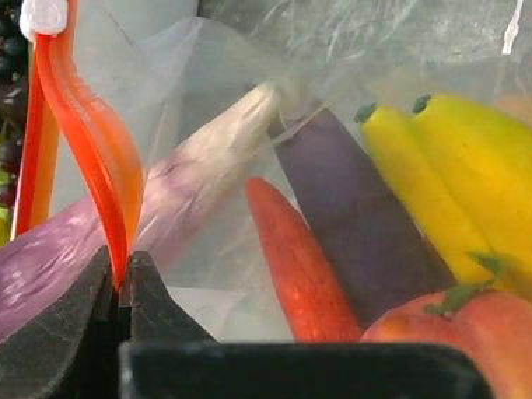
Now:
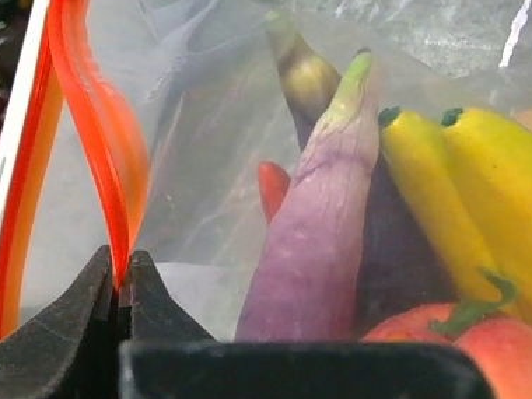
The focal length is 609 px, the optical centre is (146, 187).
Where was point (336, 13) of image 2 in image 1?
[333, 36]
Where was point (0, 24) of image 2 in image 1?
[14, 75]
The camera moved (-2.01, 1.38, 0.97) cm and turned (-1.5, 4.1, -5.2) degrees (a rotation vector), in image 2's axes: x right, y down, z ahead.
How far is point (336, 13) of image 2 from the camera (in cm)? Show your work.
In image 1: (333, 36)
Lens distortion: small
Without the rotation = (333, 36) rotated by (1.5, -4.1, 5.2) degrees = (301, 38)
Parallax in x = 301 - 336 = -35 px
Pixels from centre = 301 - 146 = 155 px
Depth = (focal length * move right - pixels from centre * move ahead) / parallax = (609 * (-2.01) - 155 * 0.97) / (-35) = (-1224.09 - 150.35) / (-35) = -1374.44 / (-35) = 39.3 cm
